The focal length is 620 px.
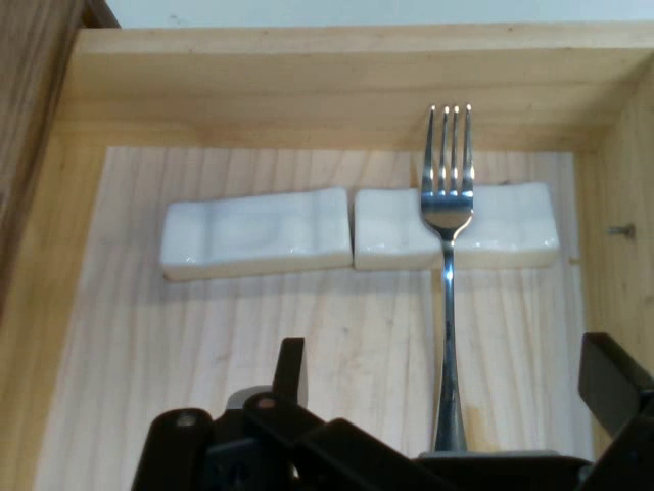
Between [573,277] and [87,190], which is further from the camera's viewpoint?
[87,190]

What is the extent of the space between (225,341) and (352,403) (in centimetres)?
7.7

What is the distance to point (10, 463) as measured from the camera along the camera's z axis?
1.070ft

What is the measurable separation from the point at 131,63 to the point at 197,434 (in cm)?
24.5

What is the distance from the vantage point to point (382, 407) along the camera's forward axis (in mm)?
315

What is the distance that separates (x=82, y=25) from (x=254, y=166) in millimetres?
119

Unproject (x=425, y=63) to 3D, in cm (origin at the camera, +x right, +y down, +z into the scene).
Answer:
(4.7, -8.6, 29.6)

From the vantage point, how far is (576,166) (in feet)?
1.15

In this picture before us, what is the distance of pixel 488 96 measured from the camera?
31.5 cm

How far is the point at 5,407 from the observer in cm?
33.4

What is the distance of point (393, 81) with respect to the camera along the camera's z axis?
0.31 meters

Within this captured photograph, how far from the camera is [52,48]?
0.29 m

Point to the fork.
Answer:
[447, 308]

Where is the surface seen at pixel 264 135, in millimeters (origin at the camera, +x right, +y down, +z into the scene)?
(-37, -64, 364)

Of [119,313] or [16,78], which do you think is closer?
[16,78]

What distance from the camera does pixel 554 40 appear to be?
28.3cm

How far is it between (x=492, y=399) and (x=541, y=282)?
68mm

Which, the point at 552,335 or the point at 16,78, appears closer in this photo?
the point at 16,78
